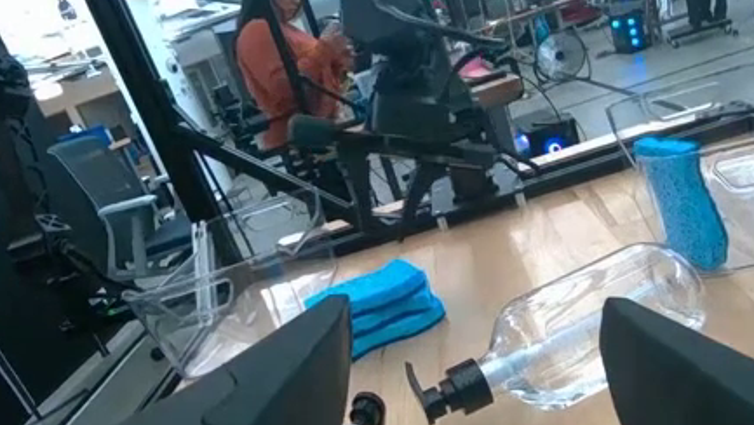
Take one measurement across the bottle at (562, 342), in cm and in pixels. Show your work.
True span ≈ 20.4 cm
Edges: (425, 411), (698, 274)
Span in pixels = √((698 − 425)² + (411 − 274)²) = 305 px
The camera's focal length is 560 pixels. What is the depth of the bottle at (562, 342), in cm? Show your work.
Distance = focal length × true span ÷ span in pixels = 560 × 20.4 ÷ 305 = 37.5 cm
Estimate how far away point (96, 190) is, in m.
3.289
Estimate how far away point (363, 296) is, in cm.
52.0
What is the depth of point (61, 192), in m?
3.077
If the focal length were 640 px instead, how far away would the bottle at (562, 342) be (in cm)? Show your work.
Distance = focal length × true span ÷ span in pixels = 640 × 20.4 ÷ 305 = 42.8 cm
